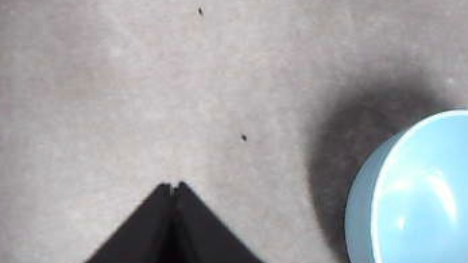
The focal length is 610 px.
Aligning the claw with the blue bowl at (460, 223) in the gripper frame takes 16.3 centimeters to the right and 12.6 centimeters down.
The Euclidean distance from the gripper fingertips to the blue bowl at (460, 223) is 27.5 centimeters.
